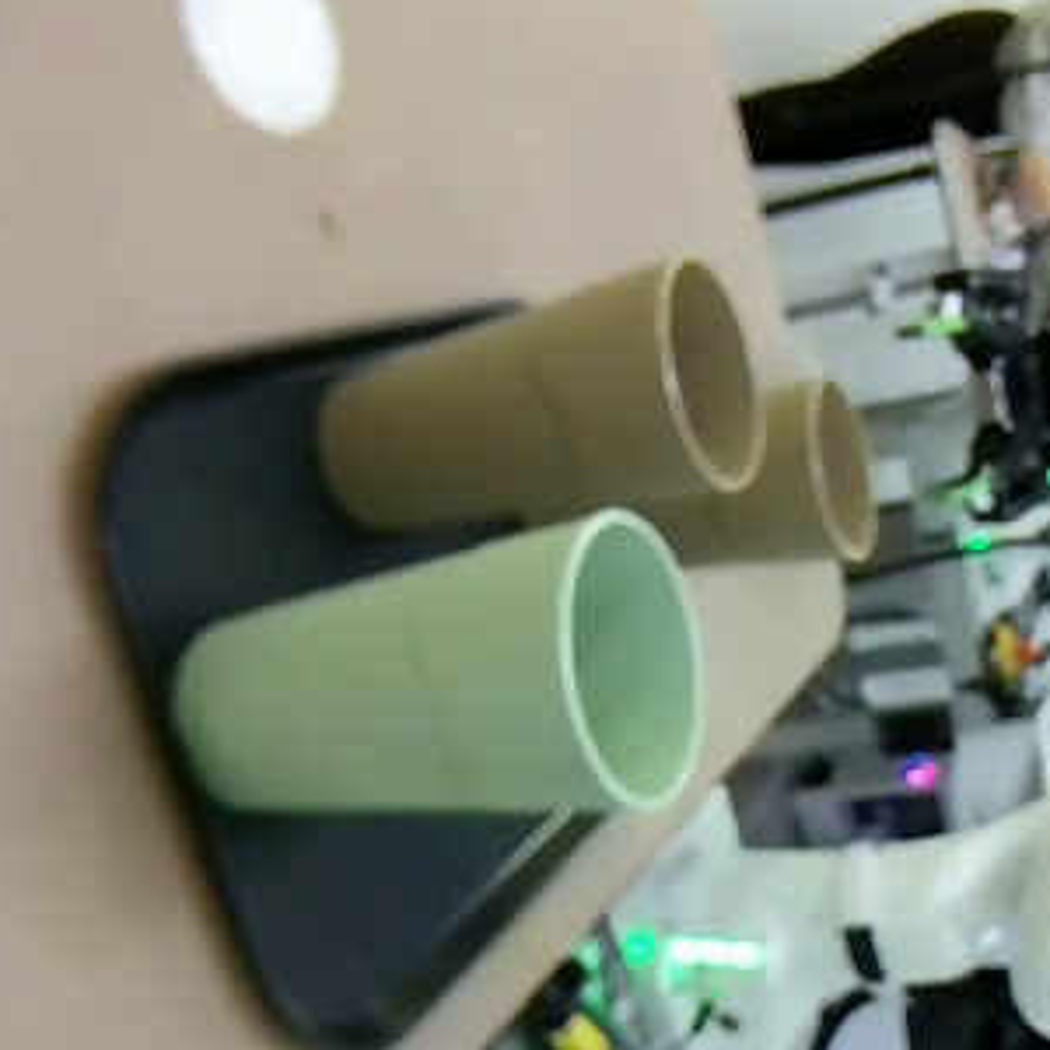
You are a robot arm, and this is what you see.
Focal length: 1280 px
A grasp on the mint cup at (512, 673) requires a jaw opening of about 2.8 in.
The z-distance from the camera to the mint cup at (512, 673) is 13.0 in.
